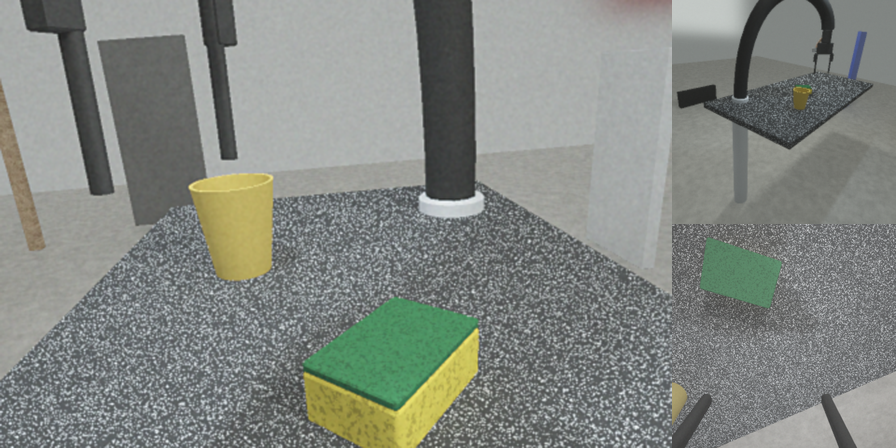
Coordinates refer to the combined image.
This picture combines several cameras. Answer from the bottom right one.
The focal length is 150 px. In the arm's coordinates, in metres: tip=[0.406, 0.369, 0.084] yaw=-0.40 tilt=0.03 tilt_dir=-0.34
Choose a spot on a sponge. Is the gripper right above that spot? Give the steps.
Sponge: at (739, 273)
Spot straight below the gripper: (770, 343)
Gap right in the image ≈ -0.040 m
Gap up in the image ≈ 0.113 m
Image right, in the arm's axes = (cos(yaw), sin(yaw)) = (cos(-0.40), sin(-0.40)) = (0.921, -0.389)
Image up, in the arm's axes = (-sin(yaw), cos(yaw)) = (0.389, 0.921)
Move = gap right × image right + gap up × image up = -0.040 × (0.921, -0.389) + 0.113 × (0.389, 0.921) = (0.007, 0.120) m
Goal = tip + move = (0.406, 0.369) + (0.007, 0.120) = (0.413, 0.489) m
Distance to move = √(0.007² + 0.120²) = 0.120 m
Lined up (within 0.02 m)? 0.120 ≥ 0.02, so no
